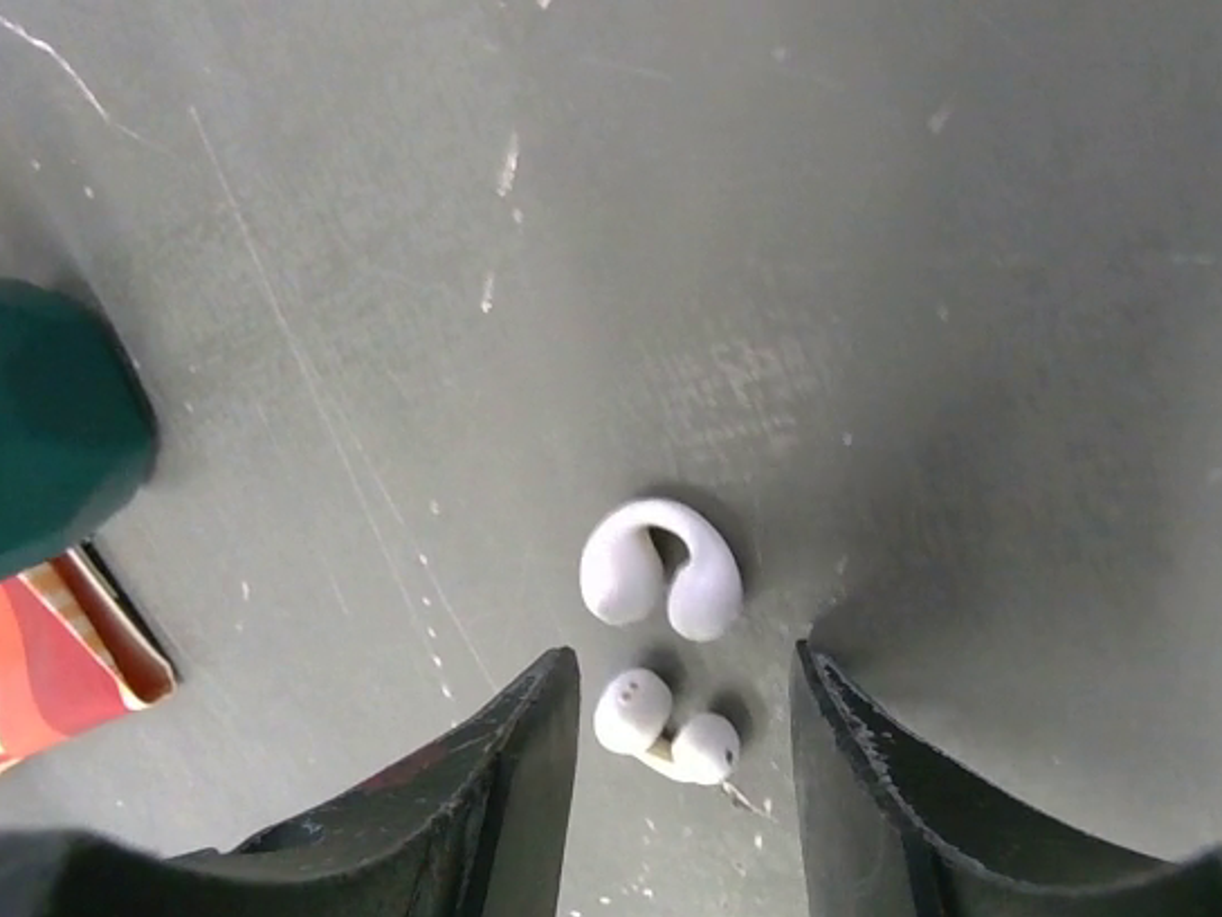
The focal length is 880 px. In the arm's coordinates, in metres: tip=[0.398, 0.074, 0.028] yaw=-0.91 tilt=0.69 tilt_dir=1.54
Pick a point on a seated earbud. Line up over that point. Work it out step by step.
Seated earbud: pixel (634, 706)
Going straight down, the gripper lands at: (723, 633)
Gap right in the image ≈ -0.013 m
Gap up in the image ≈ -0.015 m
Image right, in the arm's axes = (cos(yaw), sin(yaw)) = (cos(-0.91), sin(-0.91)) = (0.614, -0.790)
Image up, in the arm's axes = (-sin(yaw), cos(yaw)) = (0.790, 0.614)
Move = gap right × image right + gap up × image up = -0.013 × (0.614, -0.790) + (-0.015) × (0.790, 0.614) = (-0.020, 0.001) m
Target = tip + move = (0.398, 0.074) + (-0.020, 0.001) = (0.378, 0.075) m
Distance to move = √((-0.020)² + 0.001²) = 0.02002 m
Lined up to begin with (within 0.02 m)? 0.02002 ≥ 0.02, so no
